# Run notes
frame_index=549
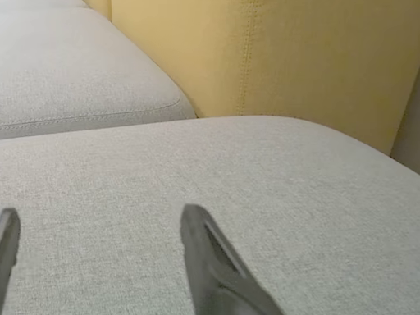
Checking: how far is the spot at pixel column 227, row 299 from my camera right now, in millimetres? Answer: 84
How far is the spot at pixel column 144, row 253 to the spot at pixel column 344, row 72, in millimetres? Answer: 499
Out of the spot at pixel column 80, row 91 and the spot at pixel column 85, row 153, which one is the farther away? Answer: spot at pixel column 80, row 91
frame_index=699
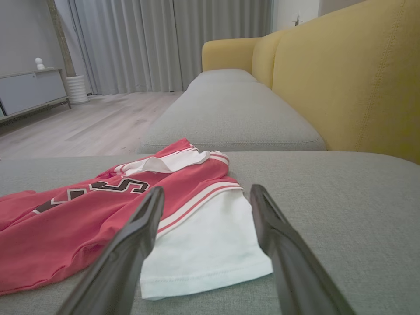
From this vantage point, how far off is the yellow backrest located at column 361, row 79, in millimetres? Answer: 523
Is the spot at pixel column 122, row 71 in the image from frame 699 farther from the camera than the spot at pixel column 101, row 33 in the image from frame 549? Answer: yes
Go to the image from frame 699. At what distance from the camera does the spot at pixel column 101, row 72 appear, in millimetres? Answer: 3597
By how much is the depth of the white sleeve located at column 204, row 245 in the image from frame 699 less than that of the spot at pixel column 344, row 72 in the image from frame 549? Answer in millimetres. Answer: 454
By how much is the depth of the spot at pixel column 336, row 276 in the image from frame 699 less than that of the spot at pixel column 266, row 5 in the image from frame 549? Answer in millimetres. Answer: 408
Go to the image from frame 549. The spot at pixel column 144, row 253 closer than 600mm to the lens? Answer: yes
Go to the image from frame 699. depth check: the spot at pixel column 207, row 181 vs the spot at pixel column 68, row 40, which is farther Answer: spot at pixel column 68, row 40
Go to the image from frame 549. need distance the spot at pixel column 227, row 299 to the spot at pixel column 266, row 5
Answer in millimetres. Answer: 558
